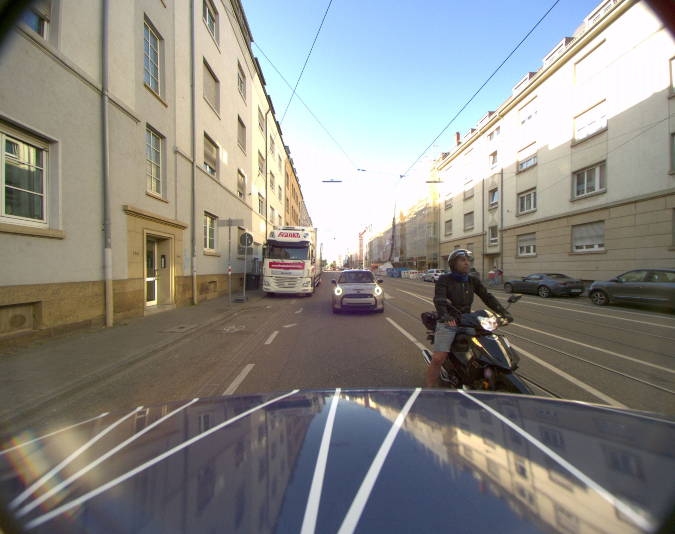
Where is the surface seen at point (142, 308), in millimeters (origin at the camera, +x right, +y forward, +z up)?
(-5544, 6686, -1097)

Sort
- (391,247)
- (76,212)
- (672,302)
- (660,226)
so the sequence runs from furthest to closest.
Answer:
(391,247), (660,226), (672,302), (76,212)

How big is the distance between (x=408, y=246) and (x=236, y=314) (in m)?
33.4

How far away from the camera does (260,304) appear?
35.4ft

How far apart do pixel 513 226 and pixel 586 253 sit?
19.0 ft

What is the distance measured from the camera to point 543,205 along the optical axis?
16.3 meters

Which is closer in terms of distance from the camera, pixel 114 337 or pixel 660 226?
pixel 114 337

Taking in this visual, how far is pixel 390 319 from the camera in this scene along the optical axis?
293 inches

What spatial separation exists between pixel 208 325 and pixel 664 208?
1877cm

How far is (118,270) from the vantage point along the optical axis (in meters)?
5.94

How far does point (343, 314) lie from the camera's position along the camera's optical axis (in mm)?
7286

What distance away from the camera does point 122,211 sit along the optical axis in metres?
5.96

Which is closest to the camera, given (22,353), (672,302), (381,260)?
(22,353)

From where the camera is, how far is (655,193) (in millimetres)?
10685

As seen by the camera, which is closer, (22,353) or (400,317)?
(22,353)

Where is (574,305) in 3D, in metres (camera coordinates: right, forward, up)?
(10.60, 10.69, -1.60)

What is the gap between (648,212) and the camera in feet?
35.8

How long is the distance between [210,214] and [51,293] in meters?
6.68

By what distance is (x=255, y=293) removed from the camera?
46.7 feet

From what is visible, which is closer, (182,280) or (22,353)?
(22,353)

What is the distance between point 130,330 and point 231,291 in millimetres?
7002

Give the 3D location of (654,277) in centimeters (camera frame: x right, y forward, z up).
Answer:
(1080, 813, -25)

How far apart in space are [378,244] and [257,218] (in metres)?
46.4
